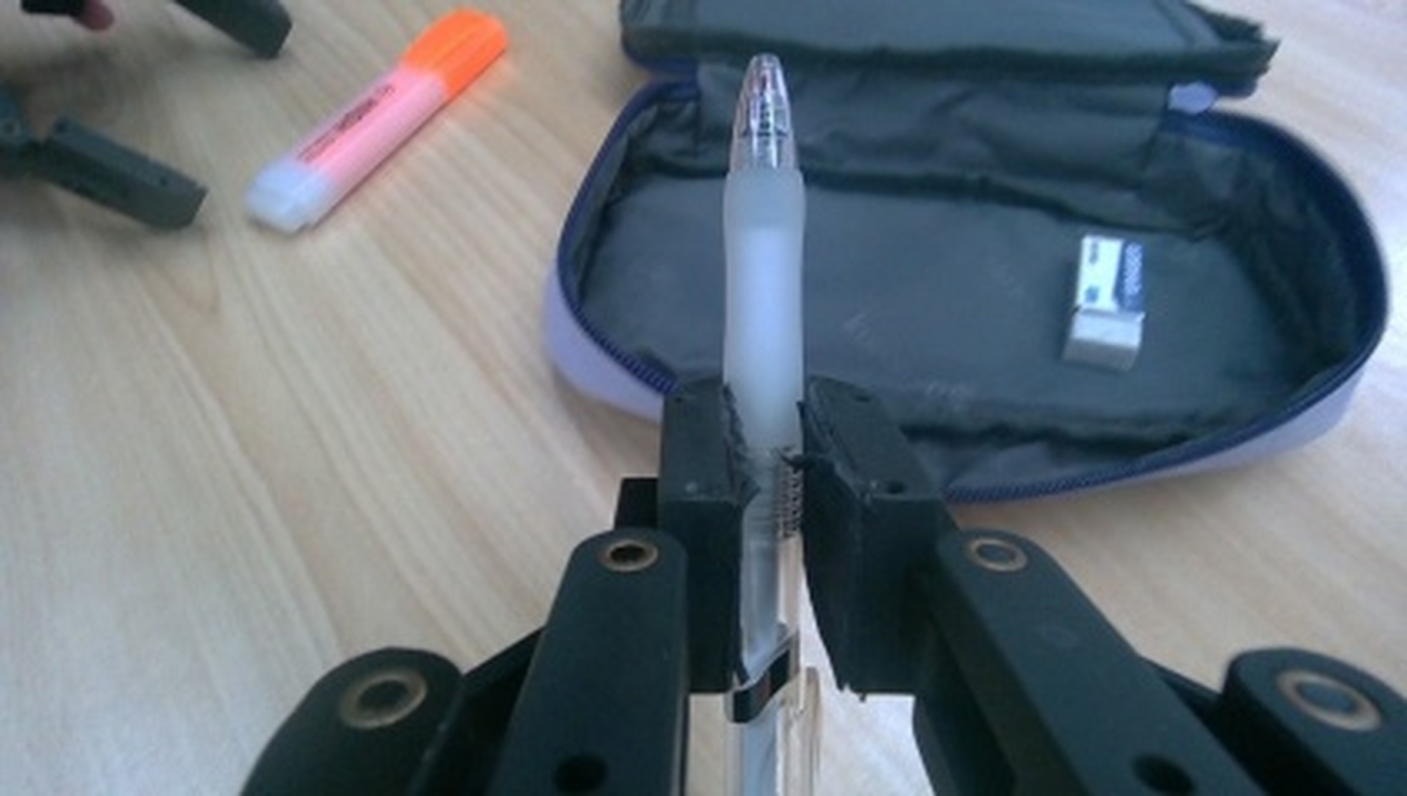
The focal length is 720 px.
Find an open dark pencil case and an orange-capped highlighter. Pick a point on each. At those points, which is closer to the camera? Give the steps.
Open dark pencil case: pixel (963, 250), depth ~ 22.6 cm
Orange-capped highlighter: pixel (373, 117), depth ~ 25.2 cm
Compare the depths: 22.6 < 25.2
Closer to the camera: open dark pencil case
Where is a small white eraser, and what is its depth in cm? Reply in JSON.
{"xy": [1106, 300], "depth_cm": 20.2}
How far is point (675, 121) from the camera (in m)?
0.24
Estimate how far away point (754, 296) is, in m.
0.10
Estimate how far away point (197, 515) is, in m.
0.19
